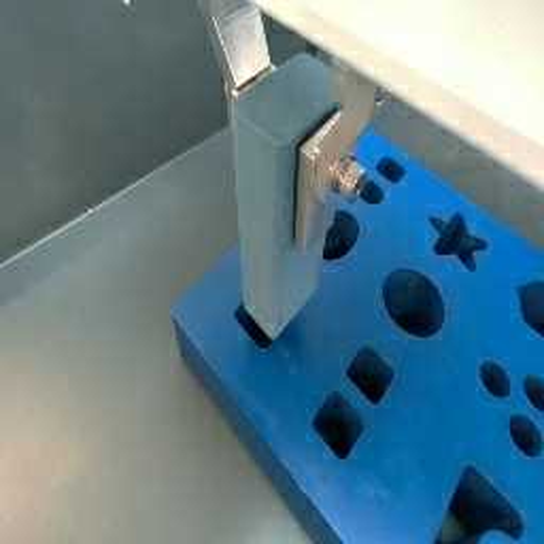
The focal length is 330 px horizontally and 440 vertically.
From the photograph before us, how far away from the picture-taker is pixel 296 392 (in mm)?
192

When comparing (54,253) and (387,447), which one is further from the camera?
(54,253)

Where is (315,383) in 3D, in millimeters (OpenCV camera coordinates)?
(29, 49, 195)

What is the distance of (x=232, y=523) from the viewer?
0.663 ft

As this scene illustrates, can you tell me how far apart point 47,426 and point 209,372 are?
0.384ft

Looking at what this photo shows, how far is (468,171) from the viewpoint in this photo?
0.334 m

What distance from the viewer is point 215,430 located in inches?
8.95

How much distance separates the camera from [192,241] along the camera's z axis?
304mm

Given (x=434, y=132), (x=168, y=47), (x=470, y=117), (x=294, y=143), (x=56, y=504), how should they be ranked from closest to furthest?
(x=470, y=117), (x=294, y=143), (x=56, y=504), (x=168, y=47), (x=434, y=132)

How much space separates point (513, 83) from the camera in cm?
6.0

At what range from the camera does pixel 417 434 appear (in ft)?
0.605

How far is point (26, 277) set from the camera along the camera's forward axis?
0.903 ft

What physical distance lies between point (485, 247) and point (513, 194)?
0.316 feet

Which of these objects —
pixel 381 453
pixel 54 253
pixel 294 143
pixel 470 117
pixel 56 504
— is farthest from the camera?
pixel 54 253

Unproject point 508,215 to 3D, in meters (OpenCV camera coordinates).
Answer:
(0.236, -0.041, 0.319)

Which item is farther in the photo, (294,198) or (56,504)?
(56,504)

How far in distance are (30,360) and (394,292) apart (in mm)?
274

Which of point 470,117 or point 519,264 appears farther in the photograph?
point 519,264

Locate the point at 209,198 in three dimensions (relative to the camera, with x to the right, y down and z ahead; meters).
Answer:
(-0.056, -0.055, 0.331)

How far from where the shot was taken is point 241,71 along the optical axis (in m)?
0.119

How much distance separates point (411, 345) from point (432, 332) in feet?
0.126

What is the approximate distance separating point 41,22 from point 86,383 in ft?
0.664

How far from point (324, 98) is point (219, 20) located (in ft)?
0.133
